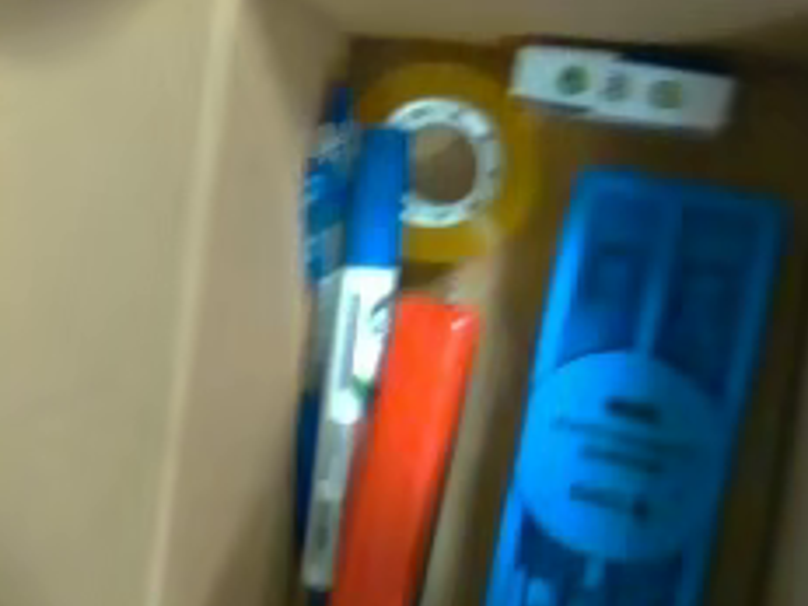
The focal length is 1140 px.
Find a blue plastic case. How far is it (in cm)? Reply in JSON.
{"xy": [659, 303], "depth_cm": 29.0}
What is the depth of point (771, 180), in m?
0.298
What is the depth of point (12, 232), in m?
0.283
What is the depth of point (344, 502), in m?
0.314
